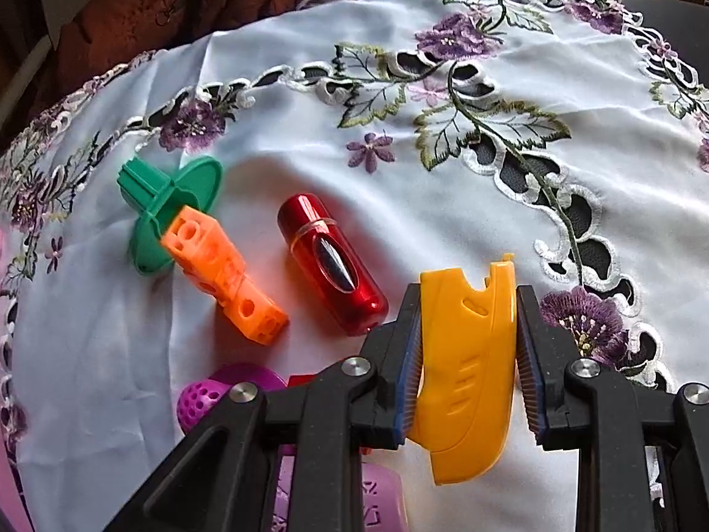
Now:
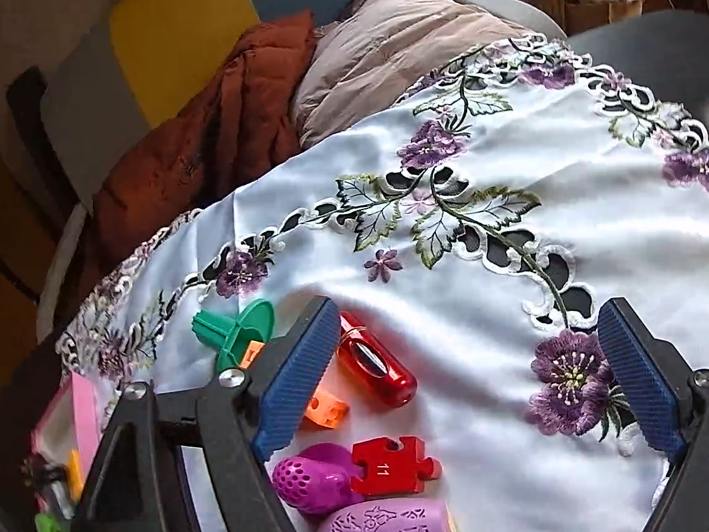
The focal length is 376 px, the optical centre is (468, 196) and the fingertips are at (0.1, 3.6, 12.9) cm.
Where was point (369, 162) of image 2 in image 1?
[380, 35]
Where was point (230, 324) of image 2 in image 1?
[163, 181]
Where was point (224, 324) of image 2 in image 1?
[156, 180]
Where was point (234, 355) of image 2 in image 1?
[158, 222]
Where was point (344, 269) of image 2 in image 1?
[320, 145]
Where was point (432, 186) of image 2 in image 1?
[449, 80]
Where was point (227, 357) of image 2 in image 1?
[150, 222]
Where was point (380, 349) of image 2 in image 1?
[351, 254]
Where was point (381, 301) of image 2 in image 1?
[360, 194]
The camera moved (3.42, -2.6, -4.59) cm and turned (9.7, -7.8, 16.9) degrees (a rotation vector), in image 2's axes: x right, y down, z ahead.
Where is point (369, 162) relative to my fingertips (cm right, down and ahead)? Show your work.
Same point in image 1: (380, 35)
Lens distortion: too large to triangulate
Estimated depth: about 34.2 cm
Right of the camera: about -9.3 cm
Down from the camera: about -3.2 cm
From the fingertips = (right, down, depth) - fingertips = (-9.3, -3.2, 34.2) - (0.1, 3.6, 12.9) = (-9.4, -6.8, 21.3) cm
Would the fingertips close on that exact spot? no
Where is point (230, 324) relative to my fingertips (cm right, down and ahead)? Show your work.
Same point in image 1: (163, 181)
Lens distortion: too large to triangulate
Estimated depth: about 21.4 cm
Right of the camera: about -16.7 cm
Down from the camera: about 8.9 cm
From the fingertips = (right, down, depth) - fingertips = (-16.7, 8.9, 21.4) - (0.1, 3.6, 12.9) = (-16.8, 5.3, 8.5) cm
Would the fingertips close on that exact spot? no
